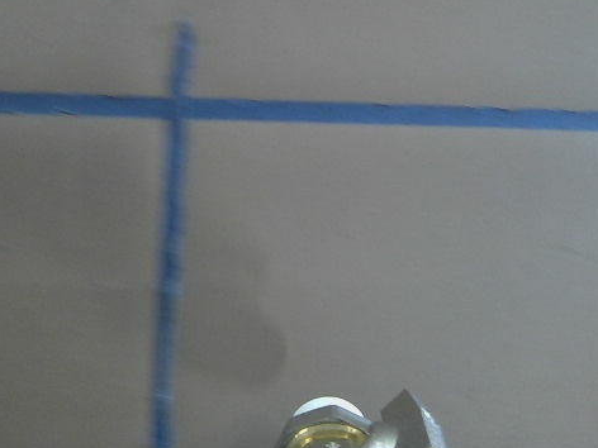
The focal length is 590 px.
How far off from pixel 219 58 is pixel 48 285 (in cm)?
12.8

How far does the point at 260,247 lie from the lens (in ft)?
0.895

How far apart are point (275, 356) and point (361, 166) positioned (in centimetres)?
9.8

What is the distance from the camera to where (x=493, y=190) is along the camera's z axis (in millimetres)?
283

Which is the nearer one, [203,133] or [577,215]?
[203,133]

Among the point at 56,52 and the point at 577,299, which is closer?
the point at 56,52

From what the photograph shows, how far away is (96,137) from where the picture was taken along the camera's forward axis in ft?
0.864

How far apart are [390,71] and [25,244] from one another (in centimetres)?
18.3

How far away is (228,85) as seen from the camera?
268mm

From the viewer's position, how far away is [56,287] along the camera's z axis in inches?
10.40

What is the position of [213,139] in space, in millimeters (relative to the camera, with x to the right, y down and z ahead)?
(-39, -38, 269)

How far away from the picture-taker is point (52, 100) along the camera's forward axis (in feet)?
0.857

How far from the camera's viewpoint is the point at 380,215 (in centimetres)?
27.8

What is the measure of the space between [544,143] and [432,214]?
0.065 meters

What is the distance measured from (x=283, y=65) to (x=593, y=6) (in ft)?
0.502

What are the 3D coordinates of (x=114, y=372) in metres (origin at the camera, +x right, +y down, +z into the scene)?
(-0.084, 0.068, 0.268)

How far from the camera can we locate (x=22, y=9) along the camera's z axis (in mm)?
258

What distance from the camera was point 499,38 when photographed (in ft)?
0.919

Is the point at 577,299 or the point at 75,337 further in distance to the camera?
the point at 577,299

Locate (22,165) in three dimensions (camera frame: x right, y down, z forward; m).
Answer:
(-0.122, -0.026, 0.261)

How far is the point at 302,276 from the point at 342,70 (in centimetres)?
9.8
